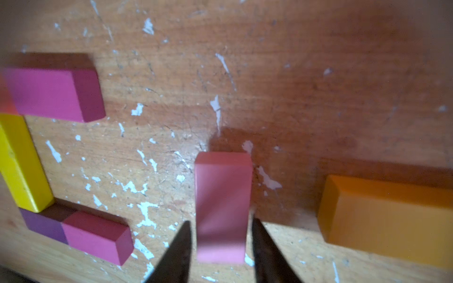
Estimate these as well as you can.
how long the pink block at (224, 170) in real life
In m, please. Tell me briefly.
About 0.060 m, I think.

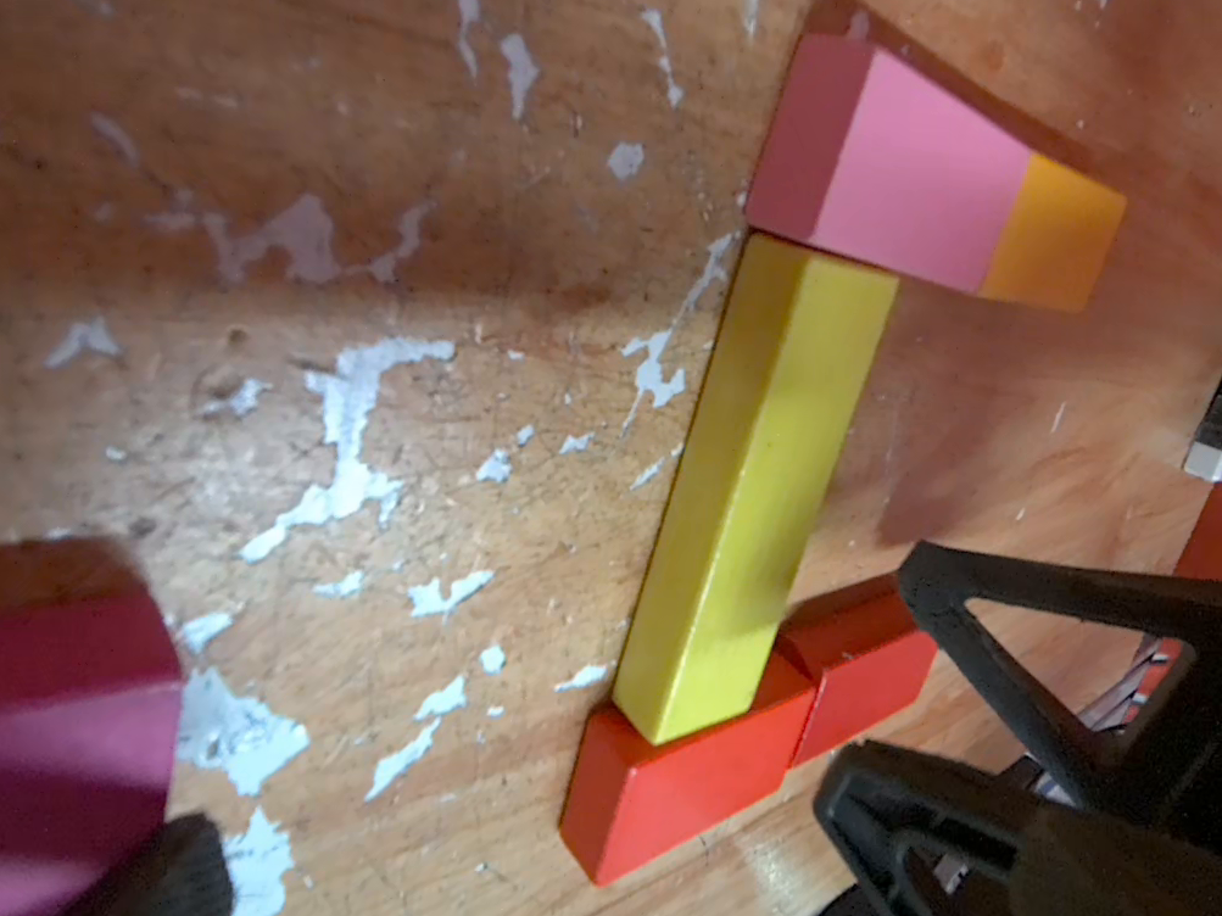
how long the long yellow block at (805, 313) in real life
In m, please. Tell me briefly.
About 0.088 m, I think.

